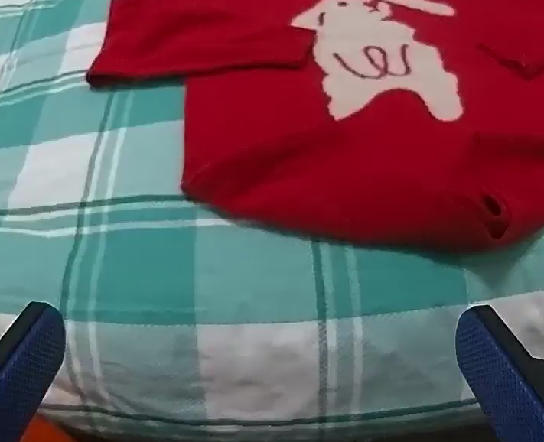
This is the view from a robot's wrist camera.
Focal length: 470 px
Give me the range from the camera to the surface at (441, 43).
Estimated at 40.6 centimeters.
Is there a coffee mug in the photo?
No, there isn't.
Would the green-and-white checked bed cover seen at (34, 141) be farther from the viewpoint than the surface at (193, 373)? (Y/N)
Y.
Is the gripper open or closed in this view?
The gripper is open, with its two fingers wide apart.
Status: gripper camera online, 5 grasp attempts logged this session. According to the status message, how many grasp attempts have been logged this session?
5 grasp attempts
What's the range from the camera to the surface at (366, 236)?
Roughly 30.6 centimeters from the viewpoint.
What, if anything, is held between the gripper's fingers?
The gripper is not holding anything.
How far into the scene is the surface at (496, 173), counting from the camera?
Estimated at 32.3 centimeters.
